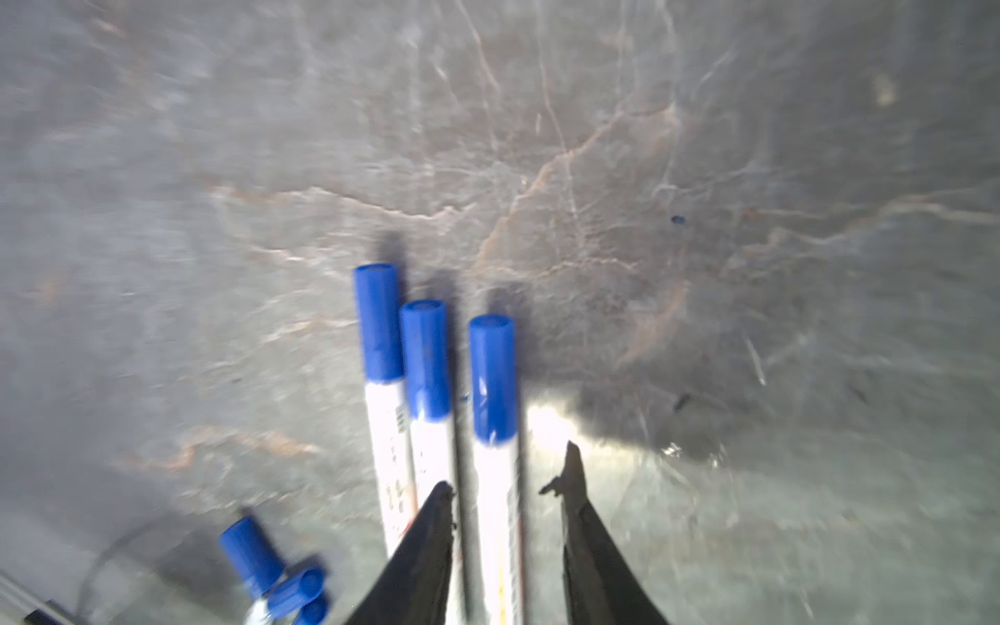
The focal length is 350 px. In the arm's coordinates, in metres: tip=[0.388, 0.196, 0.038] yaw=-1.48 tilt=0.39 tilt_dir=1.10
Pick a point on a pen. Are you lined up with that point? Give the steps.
Pen: at (376, 287)
Spot straight below the gripper: (517, 465)
Gap right in the picture ≈ -0.045 m
Gap up in the picture ≈ 0.049 m
Picture right, in the arm's axes = (cos(yaw), sin(yaw)) = (cos(-1.48), sin(-1.48)) = (0.091, -0.996)
Picture up, in the arm's axes = (-sin(yaw), cos(yaw)) = (0.996, 0.091)
Move = gap right × picture right + gap up × picture up = -0.045 × (0.091, -0.996) + 0.049 × (0.996, 0.091) = (0.045, 0.049) m
Target = tip + move = (0.388, 0.196) + (0.045, 0.049) = (0.433, 0.245) m
Distance to move = √(0.045² + 0.049²) = 0.067 m
Lined up (within 0.02 m)? 0.067 ≥ 0.02, so no
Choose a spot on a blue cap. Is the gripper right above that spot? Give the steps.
Blue cap: at (491, 328)
Spot straight below the gripper: (517, 465)
Gap right in the picture ≈ -0.006 m
Gap up in the picture ≈ 0.042 m
Picture right, in the arm's axes = (cos(yaw), sin(yaw)) = (cos(-1.48), sin(-1.48)) = (0.091, -0.996)
Picture up, in the arm's axes = (-sin(yaw), cos(yaw)) = (0.996, 0.091)
Move = gap right × picture right + gap up × picture up = -0.006 × (0.091, -0.996) + 0.042 × (0.996, 0.091) = (0.041, 0.010) m
Target = tip + move = (0.388, 0.196) + (0.041, 0.010) = (0.429, 0.206) m
Distance to move = √(0.041² + 0.010²) = 0.042 m
Lined up (within 0.02 m)? 0.042 ≥ 0.02, so no
